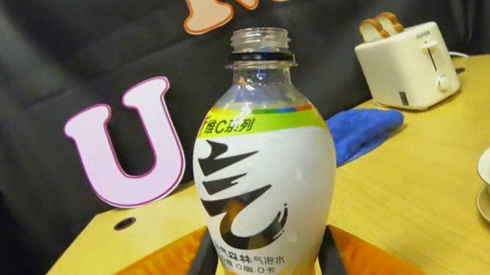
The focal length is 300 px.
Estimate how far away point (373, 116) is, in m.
0.465
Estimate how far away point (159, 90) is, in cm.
60.5
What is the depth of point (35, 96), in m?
0.533
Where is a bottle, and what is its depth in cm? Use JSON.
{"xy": [263, 151], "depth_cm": 9.6}
